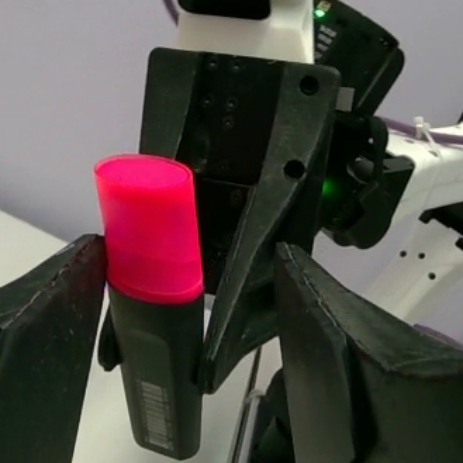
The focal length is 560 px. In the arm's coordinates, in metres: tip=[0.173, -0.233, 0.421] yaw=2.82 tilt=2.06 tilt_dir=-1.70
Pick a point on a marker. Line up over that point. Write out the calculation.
Marker: at (145, 192)
Going straight down, the gripper lands at: (145, 360)
Error right in the image ≈ -0.017 m
Error up in the image ≈ -0.016 m (measured parallel to the ground, though from here the point appears above the landing spot)
Image right, in the arm's axes = (cos(yaw), sin(yaw)) = (cos(2.82), sin(2.82)) = (-0.949, 0.316)
Image up, in the arm's axes = (-sin(yaw), cos(yaw)) = (-0.316, -0.949)
Move = error right * image right + error up * image up = -0.017 * (-0.949, 0.316) + (-0.016) * (-0.316, -0.949) = (0.021, 0.010) m
Target = tip + move = (0.173, -0.233) + (0.021, 0.010) = (0.194, -0.223) m
Distance to move = sqrt(0.021^2 + 0.010^2) = 0.023 m
Lined up already (within 0.02 m)? 0.023 >= 0.02, so no
